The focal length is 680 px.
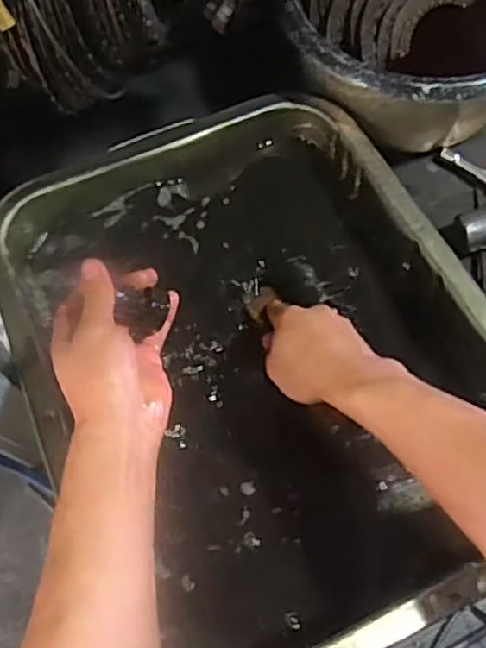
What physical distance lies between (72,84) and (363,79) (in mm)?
269

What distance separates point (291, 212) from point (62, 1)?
0.285 metres

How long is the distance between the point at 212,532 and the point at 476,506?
0.743ft

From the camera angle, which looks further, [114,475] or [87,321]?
[87,321]

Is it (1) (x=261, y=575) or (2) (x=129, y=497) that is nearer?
(2) (x=129, y=497)

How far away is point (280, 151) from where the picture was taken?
710 mm

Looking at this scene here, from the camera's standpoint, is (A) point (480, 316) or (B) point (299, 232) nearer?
(A) point (480, 316)

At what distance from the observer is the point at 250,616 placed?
52.9cm

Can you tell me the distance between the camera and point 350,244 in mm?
666

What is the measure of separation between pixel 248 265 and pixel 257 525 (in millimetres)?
246

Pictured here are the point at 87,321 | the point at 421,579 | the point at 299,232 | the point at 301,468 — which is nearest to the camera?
the point at 87,321

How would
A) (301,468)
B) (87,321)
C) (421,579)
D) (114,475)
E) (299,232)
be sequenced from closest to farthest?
(114,475) → (87,321) → (421,579) → (301,468) → (299,232)

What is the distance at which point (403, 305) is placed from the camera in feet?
2.057

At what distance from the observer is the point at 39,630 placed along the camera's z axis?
0.372m

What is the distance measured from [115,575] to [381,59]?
1.899 feet

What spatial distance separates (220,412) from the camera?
0.597m

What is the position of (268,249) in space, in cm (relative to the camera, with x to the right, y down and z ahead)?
(2.5, -7.3, 66.9)

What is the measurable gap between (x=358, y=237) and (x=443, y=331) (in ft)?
0.427

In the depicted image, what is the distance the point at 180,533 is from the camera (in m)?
0.555

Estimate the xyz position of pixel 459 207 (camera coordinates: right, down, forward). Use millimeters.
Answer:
(237, -127, 739)

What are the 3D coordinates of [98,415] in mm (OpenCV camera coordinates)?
(-92, 58, 435)

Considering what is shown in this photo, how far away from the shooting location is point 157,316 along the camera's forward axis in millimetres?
525

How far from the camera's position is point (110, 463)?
1.377ft
